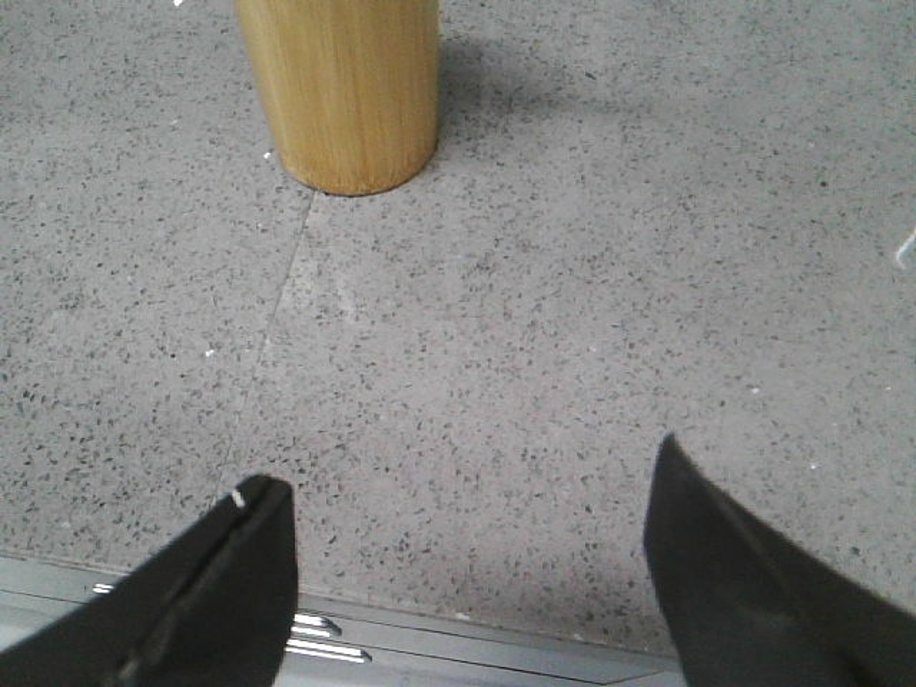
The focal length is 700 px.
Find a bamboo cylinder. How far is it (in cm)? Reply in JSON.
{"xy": [345, 67], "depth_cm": 27.0}
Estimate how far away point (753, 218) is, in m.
0.33
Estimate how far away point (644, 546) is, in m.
0.12
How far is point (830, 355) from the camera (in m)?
0.29
